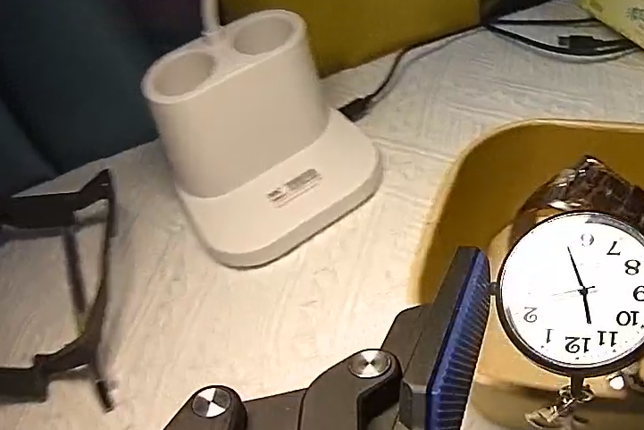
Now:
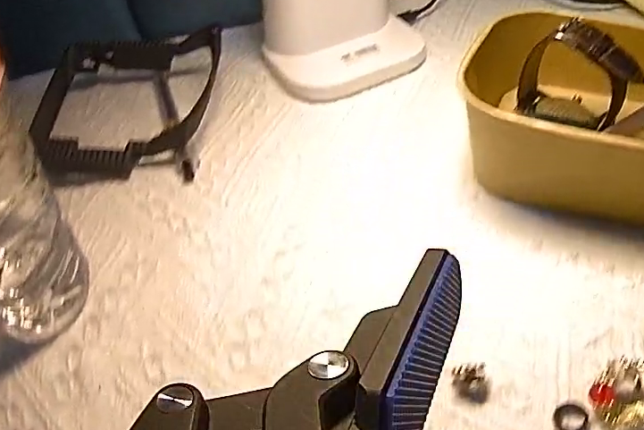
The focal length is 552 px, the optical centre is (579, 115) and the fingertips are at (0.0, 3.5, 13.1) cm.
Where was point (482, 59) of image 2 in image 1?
[455, 219]
